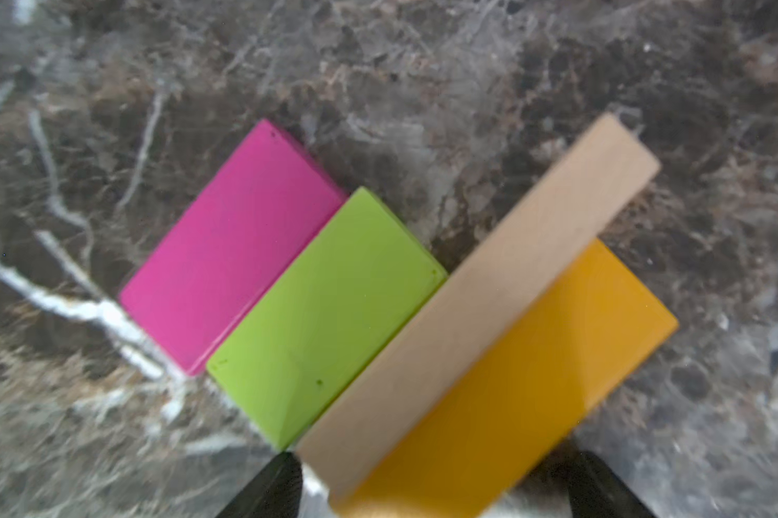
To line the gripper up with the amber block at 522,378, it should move 0.8 inches right and 1.1 inches up.
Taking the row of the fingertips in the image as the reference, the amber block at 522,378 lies above it.
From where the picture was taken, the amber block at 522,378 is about 3.3 inches away.
